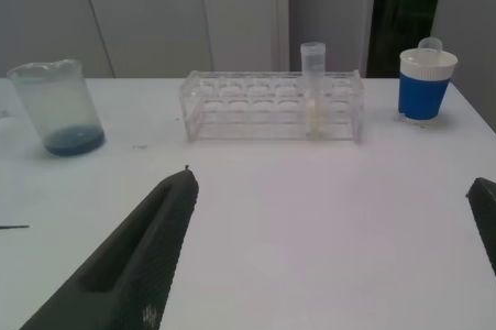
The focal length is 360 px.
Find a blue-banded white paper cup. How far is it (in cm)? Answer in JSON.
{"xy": [429, 65], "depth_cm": 47.7}
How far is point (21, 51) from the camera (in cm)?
126.8
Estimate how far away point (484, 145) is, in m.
0.48
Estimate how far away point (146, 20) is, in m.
1.28
